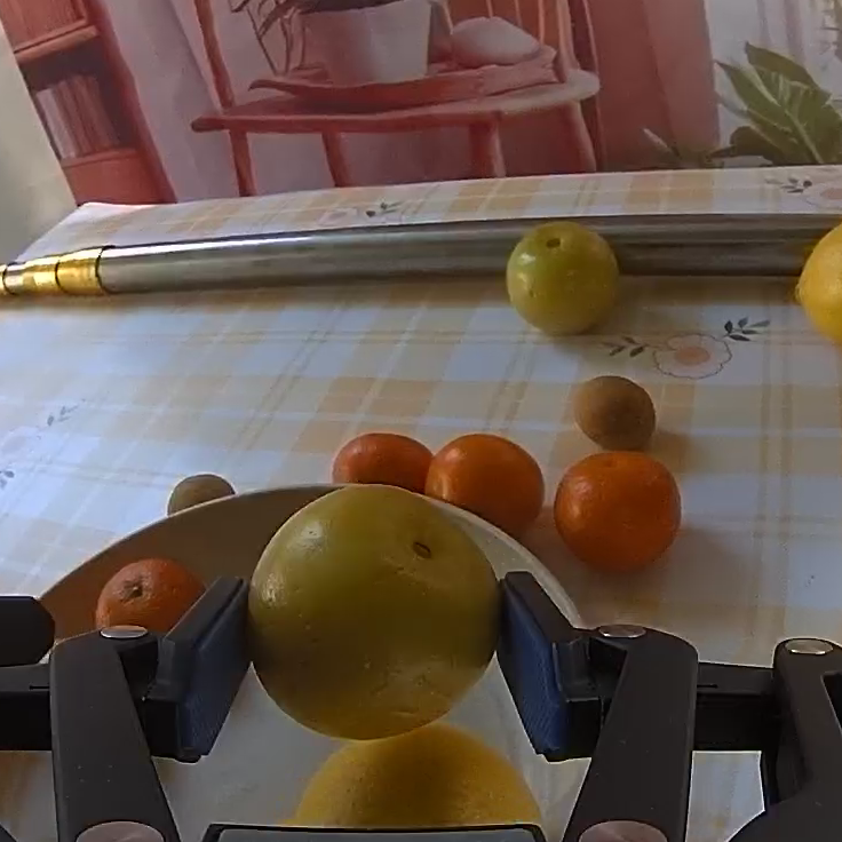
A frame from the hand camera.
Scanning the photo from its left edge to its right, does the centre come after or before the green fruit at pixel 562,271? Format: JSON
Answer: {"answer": "before"}
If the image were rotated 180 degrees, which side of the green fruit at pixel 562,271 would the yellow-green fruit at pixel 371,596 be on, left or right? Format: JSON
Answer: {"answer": "right"}
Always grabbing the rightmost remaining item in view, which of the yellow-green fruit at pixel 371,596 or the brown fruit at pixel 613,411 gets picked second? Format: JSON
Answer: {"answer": "the yellow-green fruit"}
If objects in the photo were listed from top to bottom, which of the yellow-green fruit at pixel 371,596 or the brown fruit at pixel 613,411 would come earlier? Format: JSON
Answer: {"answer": "the brown fruit"}
